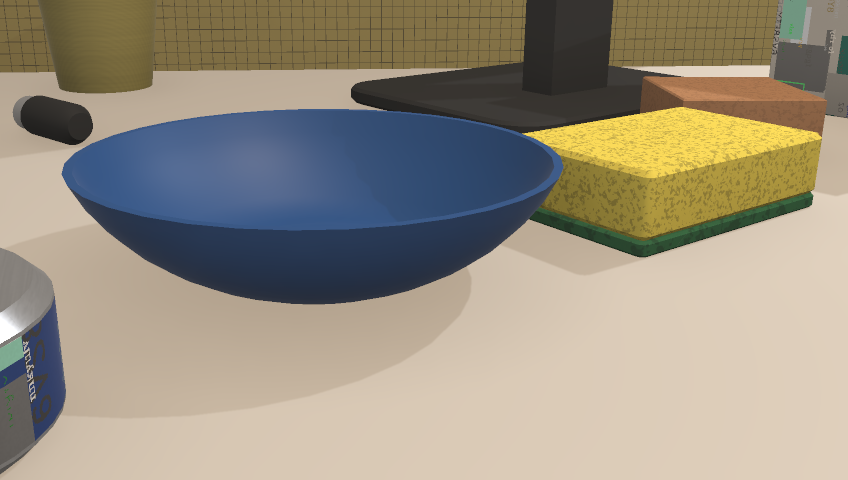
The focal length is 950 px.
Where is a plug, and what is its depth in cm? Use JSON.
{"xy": [53, 119], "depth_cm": 48.4}
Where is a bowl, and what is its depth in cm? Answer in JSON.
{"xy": [313, 190], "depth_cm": 37.9}
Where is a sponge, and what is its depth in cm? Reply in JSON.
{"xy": [675, 177], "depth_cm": 33.9}
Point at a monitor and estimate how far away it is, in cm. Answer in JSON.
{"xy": [547, 85], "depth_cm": 59.7}
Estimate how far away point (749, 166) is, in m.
0.367
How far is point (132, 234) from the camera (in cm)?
26.3
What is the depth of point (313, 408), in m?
0.234
